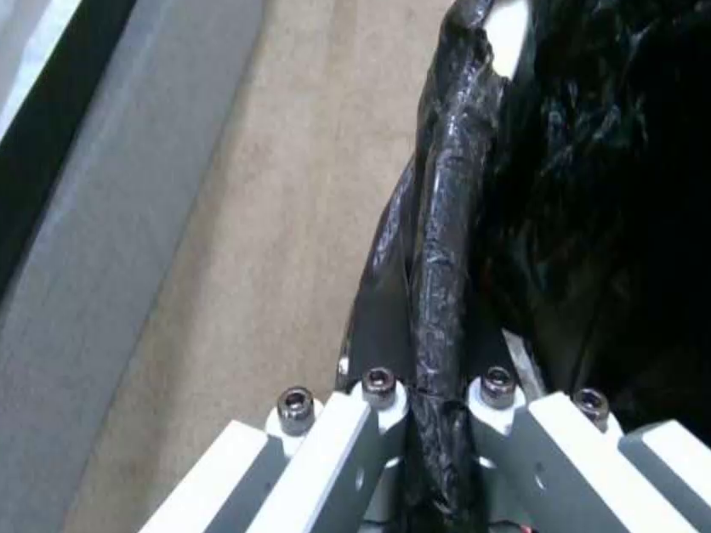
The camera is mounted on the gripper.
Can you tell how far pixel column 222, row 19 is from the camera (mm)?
607 millimetres.
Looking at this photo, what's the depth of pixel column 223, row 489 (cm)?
7.7 centimetres.
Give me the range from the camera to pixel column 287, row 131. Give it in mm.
627 millimetres.
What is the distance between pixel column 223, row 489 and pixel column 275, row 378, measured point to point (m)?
0.411 metres.
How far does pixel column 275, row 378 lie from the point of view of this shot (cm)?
47.8 centimetres.
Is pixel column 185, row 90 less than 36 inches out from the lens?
Yes.
